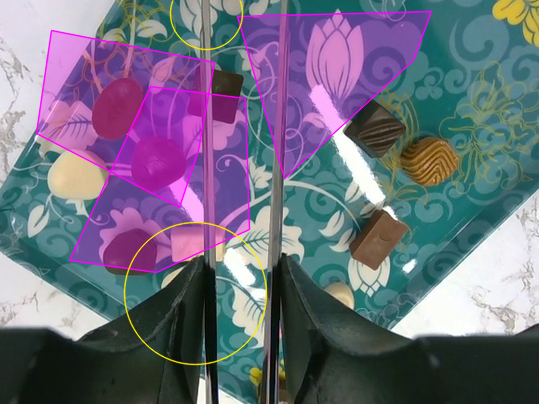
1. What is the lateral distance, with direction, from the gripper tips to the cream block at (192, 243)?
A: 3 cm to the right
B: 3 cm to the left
B
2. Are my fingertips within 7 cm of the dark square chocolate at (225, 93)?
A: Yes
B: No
B
